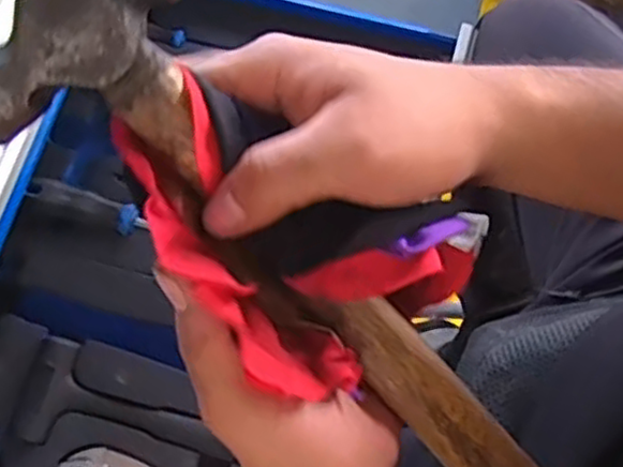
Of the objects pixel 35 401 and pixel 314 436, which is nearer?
pixel 314 436

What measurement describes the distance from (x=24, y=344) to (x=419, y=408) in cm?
49.7

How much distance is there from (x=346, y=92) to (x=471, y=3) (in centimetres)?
136.5

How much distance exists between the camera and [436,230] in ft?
0.912

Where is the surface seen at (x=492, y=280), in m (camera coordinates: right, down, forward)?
(0.193, 0.049, 0.797)

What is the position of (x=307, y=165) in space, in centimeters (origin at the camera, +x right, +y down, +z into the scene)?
(-0.1, -2.2, 24.5)

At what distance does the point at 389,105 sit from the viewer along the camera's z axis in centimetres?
25.7

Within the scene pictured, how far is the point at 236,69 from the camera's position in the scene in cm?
26.9

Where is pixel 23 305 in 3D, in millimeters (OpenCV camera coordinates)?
(-262, 64, 718)

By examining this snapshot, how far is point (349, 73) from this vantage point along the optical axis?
0.260 meters

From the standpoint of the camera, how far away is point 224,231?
26.2 cm

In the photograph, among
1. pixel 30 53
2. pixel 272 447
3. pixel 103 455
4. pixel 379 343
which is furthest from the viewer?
pixel 103 455

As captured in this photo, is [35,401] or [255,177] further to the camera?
[35,401]

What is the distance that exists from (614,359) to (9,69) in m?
0.324

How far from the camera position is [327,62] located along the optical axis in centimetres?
26.2

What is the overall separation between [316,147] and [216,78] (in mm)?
53

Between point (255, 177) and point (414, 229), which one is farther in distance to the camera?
point (414, 229)

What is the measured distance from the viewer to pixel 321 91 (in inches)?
10.21

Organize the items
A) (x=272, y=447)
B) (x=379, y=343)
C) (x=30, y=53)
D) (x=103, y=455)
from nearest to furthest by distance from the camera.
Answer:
(x=30, y=53) < (x=272, y=447) < (x=379, y=343) < (x=103, y=455)

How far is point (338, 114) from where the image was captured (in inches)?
9.67

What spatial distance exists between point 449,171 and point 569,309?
26.7 centimetres

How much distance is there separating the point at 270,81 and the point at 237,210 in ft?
0.159

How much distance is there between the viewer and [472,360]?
483 mm
